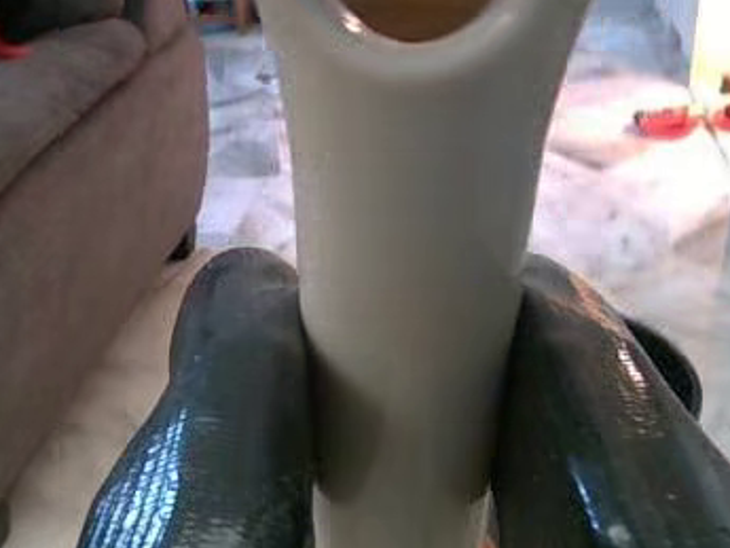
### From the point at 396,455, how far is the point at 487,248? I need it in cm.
Approx. 2.5 cm

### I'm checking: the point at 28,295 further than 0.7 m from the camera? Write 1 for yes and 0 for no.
1

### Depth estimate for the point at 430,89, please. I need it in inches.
Approx. 2.4 in

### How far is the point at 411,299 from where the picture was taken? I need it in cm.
Approx. 7.3 cm

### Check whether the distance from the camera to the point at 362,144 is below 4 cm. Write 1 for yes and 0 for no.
0

